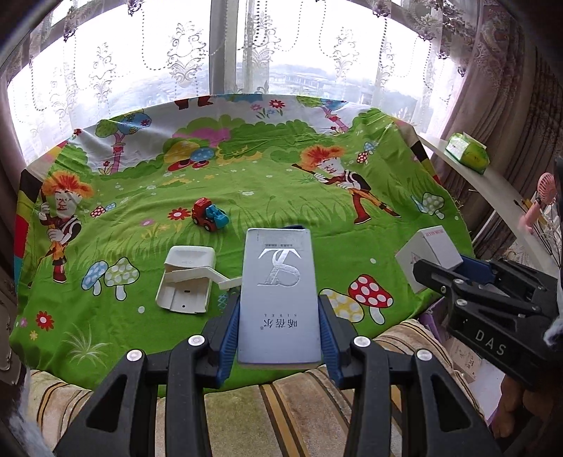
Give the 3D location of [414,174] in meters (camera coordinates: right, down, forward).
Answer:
(0.302, -0.153, 0.393)

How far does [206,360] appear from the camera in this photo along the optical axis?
0.229 feet

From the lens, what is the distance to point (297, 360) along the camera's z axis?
0.301 feet

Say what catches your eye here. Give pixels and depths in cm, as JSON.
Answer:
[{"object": "green cartoon sheet", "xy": [317, 183], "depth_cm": 42.3}, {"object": "white plastic holder", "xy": [187, 278], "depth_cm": 23.2}, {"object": "small box", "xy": [428, 253], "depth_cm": 14.0}]

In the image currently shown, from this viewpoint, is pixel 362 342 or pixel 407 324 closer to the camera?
pixel 362 342

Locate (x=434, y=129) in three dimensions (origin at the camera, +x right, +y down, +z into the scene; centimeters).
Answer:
(70.6, -51.0, 68.5)

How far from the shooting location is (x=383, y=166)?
412 mm

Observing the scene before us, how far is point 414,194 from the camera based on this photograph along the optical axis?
0.40 meters

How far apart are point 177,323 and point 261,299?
159 millimetres

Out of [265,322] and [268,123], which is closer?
[265,322]

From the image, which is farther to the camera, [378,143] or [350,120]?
[350,120]

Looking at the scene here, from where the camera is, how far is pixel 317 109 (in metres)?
0.55

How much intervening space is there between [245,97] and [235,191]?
1.117 feet

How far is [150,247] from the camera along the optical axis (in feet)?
0.92

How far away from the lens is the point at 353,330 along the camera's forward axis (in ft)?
0.28

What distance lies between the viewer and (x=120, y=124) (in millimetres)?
390

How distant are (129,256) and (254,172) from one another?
0.29 metres

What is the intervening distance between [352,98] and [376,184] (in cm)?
39.0
